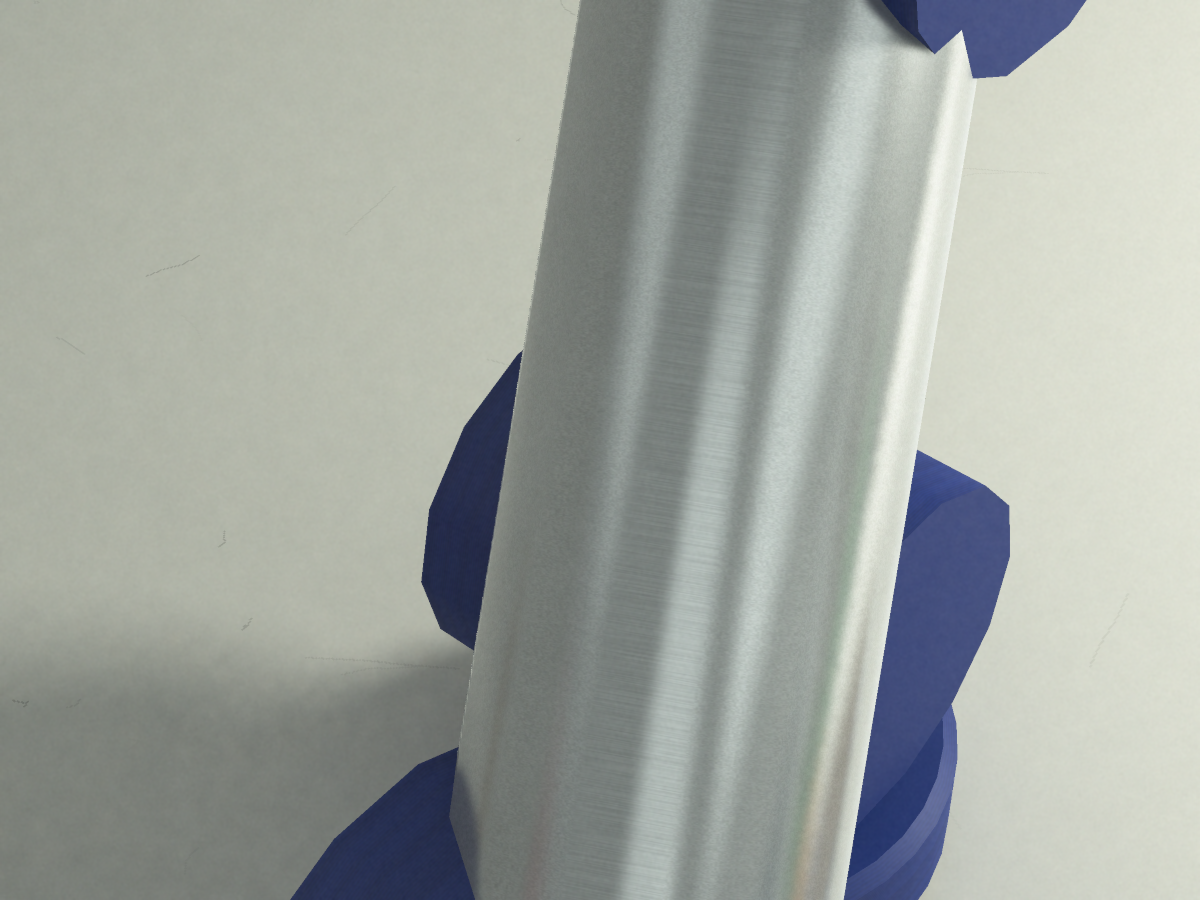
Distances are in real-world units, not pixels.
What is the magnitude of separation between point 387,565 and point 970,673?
176 millimetres

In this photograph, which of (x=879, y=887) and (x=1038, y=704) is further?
(x=1038, y=704)

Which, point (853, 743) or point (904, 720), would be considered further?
point (904, 720)

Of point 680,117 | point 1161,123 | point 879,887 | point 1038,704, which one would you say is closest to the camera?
point 680,117

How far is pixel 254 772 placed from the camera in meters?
0.607

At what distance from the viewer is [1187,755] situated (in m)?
0.605

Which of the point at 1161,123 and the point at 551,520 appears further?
the point at 1161,123

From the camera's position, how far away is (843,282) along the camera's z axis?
373 millimetres

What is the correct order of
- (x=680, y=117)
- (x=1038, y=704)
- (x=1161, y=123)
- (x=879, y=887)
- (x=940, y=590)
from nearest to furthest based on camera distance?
(x=680, y=117) → (x=940, y=590) → (x=879, y=887) → (x=1038, y=704) → (x=1161, y=123)

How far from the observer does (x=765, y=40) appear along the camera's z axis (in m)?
0.369

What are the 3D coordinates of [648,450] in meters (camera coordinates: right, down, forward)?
(0.008, 0.000, 0.371)

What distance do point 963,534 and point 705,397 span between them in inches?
5.95

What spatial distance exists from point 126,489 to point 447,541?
202mm

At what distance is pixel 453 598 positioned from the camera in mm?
527

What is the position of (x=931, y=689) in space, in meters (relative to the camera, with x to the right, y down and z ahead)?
(0.081, 0.058, 0.535)

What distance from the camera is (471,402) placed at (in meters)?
0.714

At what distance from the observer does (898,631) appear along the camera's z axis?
49.8 centimetres

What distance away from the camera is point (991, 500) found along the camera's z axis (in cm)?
50.7

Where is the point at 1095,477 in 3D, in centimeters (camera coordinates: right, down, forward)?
(15.4, 0.9, 68.4)

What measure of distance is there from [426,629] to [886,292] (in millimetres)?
294

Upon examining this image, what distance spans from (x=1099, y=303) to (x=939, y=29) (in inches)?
15.06

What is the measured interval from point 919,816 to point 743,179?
23.4 centimetres

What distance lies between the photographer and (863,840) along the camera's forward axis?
0.545 m
